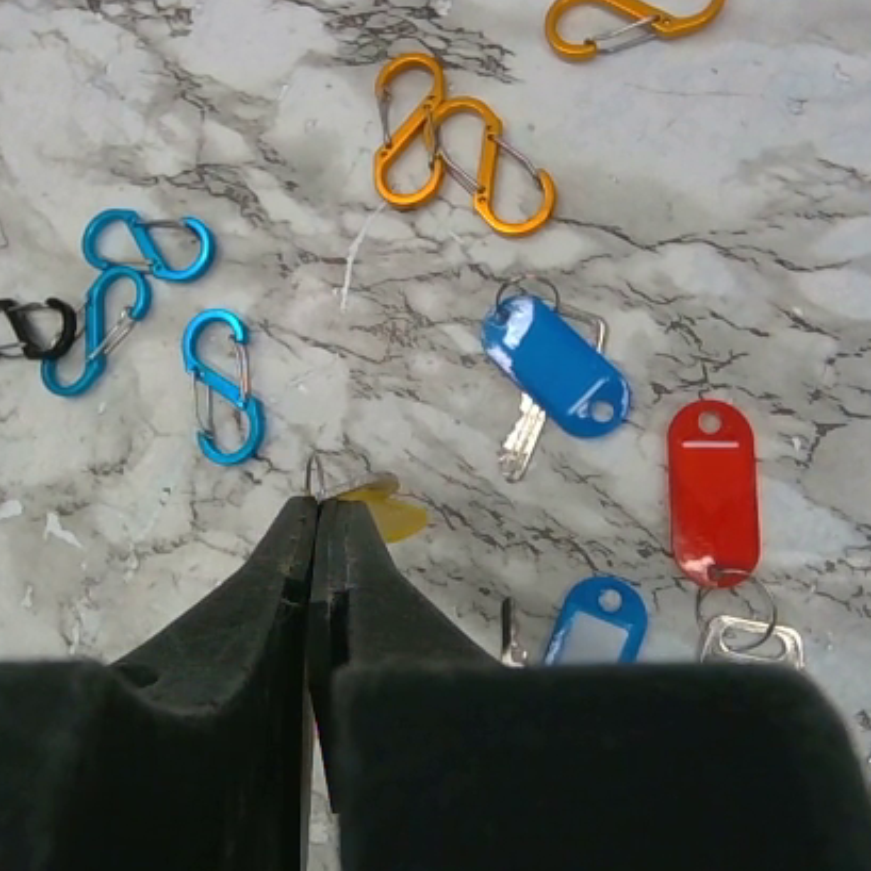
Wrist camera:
Reading the picture upward from its lower edge, which comes last, the single orange clip at (635,7) or the black clip at (22,329)? Answer: the single orange clip
Pulling a string tight with the black clip at (22,329) as the anchor and the smaller blue tag at (590,614) as the far end, which way does it stretch in the image, left or right? Answer: right
After rotating the image 180 degrees, would the red tag at (712,486) be shown higher than the black clip at (22,329)? Answer: yes
Suppose the picture is drawn on a screen starting at its bottom row. Which shows up first, the smaller blue tag at (590,614) or the single orange clip at (635,7)? Answer: the smaller blue tag
From the camera's viewpoint, should the keys at (552,369) be moved right or left to close the sideways gap to the black clip at (22,329)? Answer: left
Sorting the keys at (552,369) and the smaller blue tag at (590,614) by pixel row counted from the top, largest first, which ends up first in the list: the smaller blue tag at (590,614) or the keys at (552,369)? Answer: the smaller blue tag
